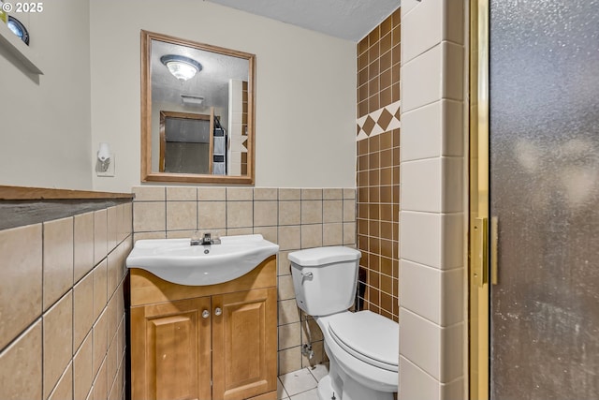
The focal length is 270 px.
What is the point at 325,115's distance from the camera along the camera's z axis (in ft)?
6.04

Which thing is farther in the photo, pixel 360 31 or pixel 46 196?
pixel 360 31

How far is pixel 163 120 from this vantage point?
147 cm

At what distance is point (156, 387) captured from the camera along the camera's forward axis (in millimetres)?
1149

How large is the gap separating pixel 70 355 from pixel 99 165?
3.60ft

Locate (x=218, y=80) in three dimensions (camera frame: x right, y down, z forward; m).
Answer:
(-0.47, -0.70, 1.58)

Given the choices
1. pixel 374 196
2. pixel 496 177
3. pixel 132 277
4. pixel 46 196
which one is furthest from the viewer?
pixel 374 196

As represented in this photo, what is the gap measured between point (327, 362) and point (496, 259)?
63.1 inches

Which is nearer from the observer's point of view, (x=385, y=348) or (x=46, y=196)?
(x=46, y=196)

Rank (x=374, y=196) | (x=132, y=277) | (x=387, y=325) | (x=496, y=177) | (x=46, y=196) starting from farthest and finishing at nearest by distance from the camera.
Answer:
(x=374, y=196) → (x=387, y=325) → (x=132, y=277) → (x=496, y=177) → (x=46, y=196)

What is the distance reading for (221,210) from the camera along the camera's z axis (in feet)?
5.09

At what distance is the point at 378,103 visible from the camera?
1715 mm

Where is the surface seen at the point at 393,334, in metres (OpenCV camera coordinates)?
(0.44, 0.64, 1.27)

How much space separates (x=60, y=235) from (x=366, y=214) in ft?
5.25

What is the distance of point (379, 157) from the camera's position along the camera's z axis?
1698 mm

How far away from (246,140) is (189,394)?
51.4 inches

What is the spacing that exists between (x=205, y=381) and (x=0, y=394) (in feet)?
3.61

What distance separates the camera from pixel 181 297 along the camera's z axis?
118cm

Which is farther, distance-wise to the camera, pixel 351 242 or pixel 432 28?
pixel 351 242

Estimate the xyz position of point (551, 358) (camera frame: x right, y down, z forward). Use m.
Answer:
(0.43, 0.27, 0.46)

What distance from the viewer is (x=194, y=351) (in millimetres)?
1208

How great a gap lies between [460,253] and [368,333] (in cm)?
85

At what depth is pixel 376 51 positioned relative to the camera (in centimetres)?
174
